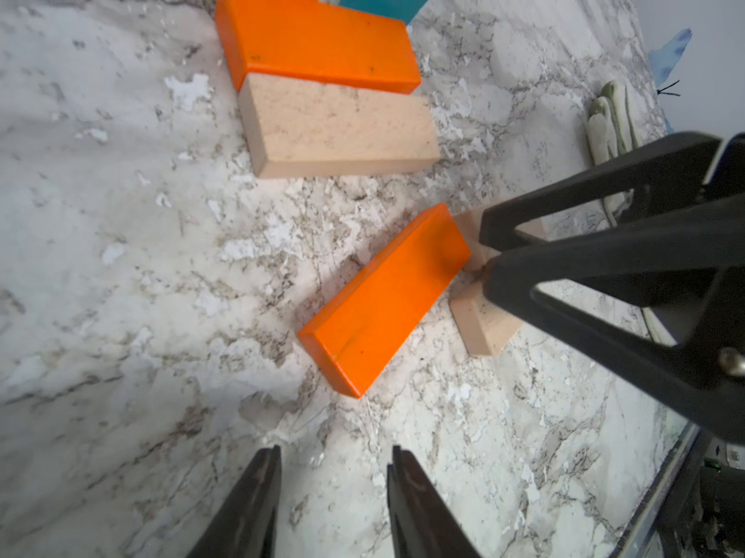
**Question:** For the fingers to point straight at the orange bar at column 353, row 338, how much horizontal and vertical travel is needed in m? Round it.
**Answer:** right 0.01, up 0.02

